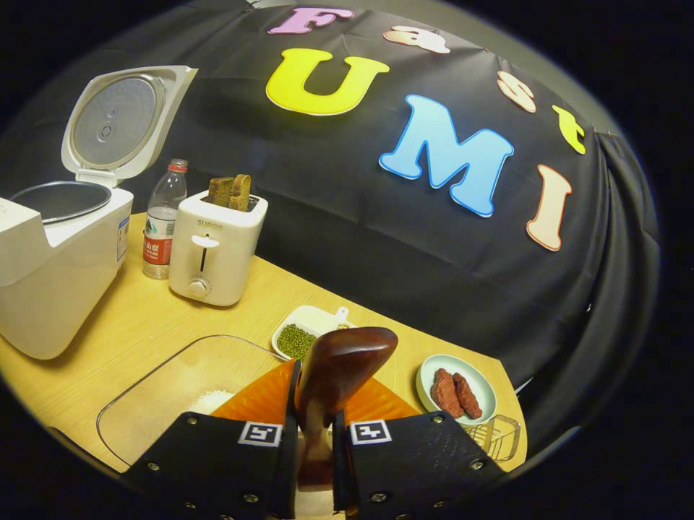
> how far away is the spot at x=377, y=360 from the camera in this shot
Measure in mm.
67 millimetres
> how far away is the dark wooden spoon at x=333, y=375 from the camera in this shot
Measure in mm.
68 millimetres
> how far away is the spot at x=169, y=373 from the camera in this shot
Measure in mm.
177 millimetres
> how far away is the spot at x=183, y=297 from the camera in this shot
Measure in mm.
302 millimetres
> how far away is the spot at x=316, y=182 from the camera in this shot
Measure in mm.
544 millimetres
